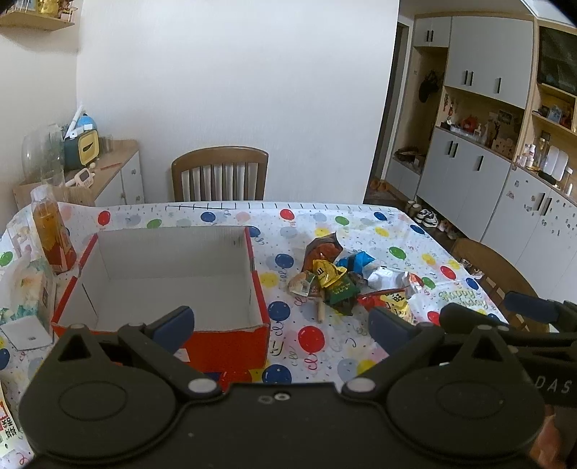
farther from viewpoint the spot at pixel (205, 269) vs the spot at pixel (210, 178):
the spot at pixel (210, 178)
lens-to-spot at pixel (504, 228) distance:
1.55 metres
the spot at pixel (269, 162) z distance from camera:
1.32 metres
